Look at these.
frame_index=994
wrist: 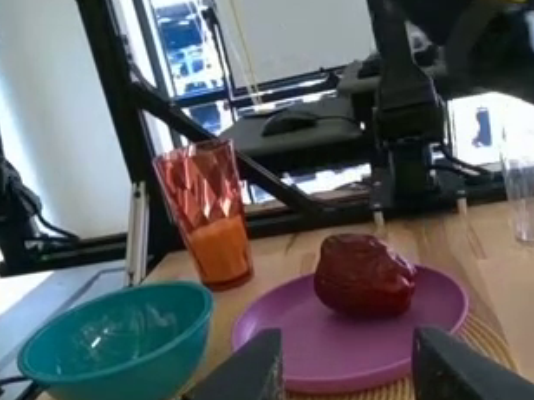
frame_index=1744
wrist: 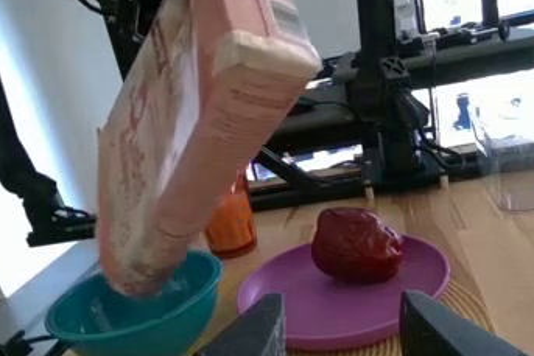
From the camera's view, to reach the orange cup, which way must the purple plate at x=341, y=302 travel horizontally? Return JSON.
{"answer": "left"}
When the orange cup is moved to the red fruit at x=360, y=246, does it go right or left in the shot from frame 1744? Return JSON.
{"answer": "right"}
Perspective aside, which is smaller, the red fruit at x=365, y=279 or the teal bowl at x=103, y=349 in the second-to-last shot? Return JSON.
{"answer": "red fruit"}
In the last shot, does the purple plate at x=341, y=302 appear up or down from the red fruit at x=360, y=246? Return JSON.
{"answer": "down"}
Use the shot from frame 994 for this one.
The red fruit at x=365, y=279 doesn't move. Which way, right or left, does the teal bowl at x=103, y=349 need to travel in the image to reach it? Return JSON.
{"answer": "right"}
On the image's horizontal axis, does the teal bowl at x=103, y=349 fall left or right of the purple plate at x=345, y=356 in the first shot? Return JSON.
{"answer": "left"}
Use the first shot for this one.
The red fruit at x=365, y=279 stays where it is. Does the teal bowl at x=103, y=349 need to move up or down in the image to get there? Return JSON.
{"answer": "up"}
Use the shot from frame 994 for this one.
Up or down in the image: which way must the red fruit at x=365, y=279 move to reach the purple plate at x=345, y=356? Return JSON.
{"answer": "down"}
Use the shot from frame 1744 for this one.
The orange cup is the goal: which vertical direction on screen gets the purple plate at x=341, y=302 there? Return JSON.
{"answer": "up"}
